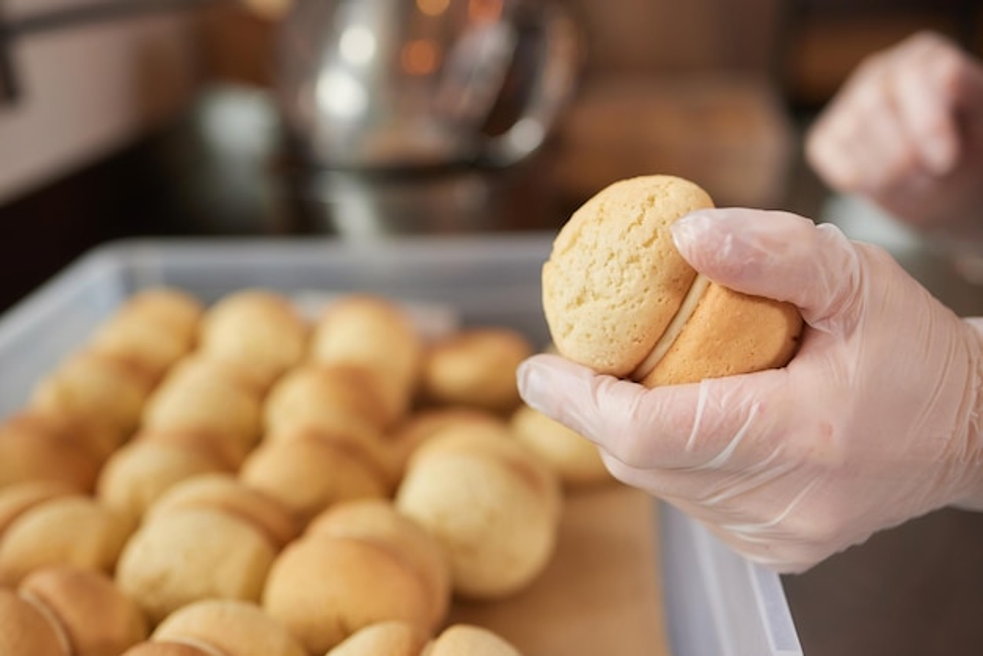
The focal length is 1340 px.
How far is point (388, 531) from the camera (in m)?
0.430
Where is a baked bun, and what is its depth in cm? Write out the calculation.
Location: (652, 295)
Endpoints: (558, 236), (784, 364)
Apparent size = √((784 − 558)² + (364 − 236)²) = 260 px
Real size ≈ 6.6 cm
Depth = focal length × real size ÷ apparent size = 1340 × 6.6 ÷ 260 = 34.0 cm
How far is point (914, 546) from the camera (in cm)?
40.2
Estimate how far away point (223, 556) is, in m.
0.422
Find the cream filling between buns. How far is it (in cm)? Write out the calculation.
Location: (672, 328)
Endpoints: (638, 379), (705, 276)
Apparent size = √((705 − 638)² + (379 − 276)²) = 123 px
Real size ≈ 3.1 cm
Depth = focal length × real size ÷ apparent size = 1340 × 3.1 ÷ 123 = 33.8 cm
